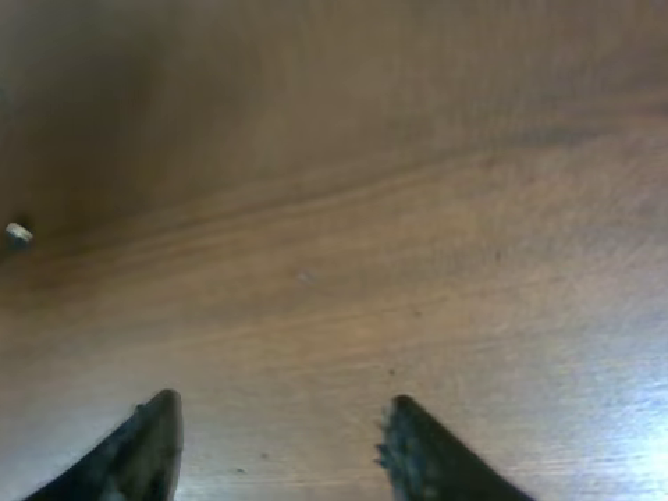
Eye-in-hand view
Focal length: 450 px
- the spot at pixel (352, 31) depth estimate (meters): 0.30
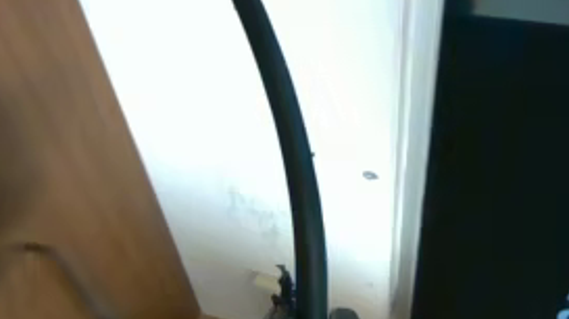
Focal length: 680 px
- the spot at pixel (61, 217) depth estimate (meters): 0.81
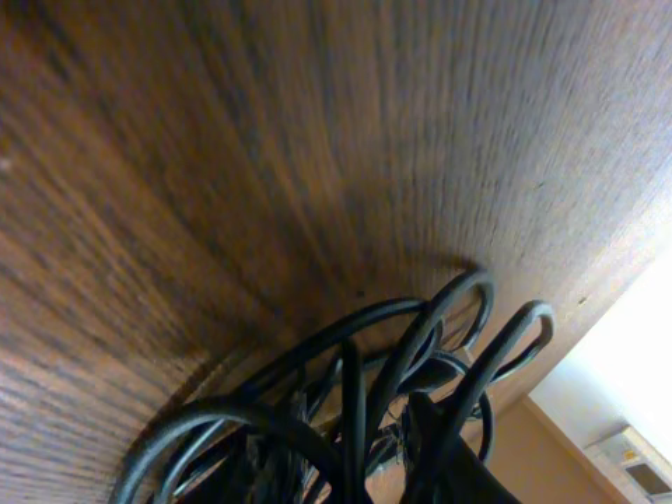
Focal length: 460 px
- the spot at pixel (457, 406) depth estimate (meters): 0.08
